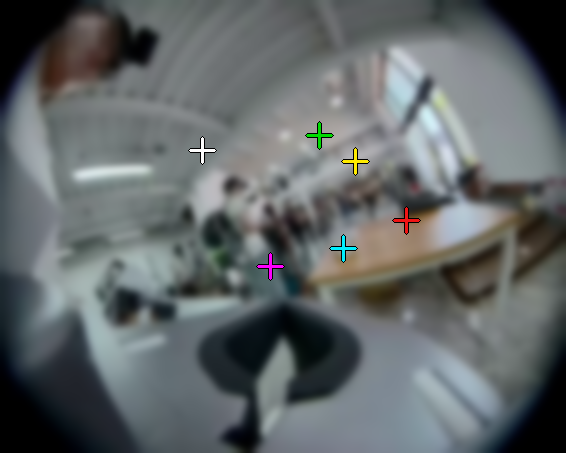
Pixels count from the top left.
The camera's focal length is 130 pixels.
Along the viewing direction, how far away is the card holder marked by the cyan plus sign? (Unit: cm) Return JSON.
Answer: {"value_cm": 65}
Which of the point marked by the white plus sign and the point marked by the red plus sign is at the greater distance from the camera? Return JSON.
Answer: {"value": "point marked by the white plus sign"}
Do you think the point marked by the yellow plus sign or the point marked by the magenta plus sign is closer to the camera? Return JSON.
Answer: {"value": "point marked by the magenta plus sign"}
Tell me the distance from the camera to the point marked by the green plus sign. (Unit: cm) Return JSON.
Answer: {"value_cm": 571}
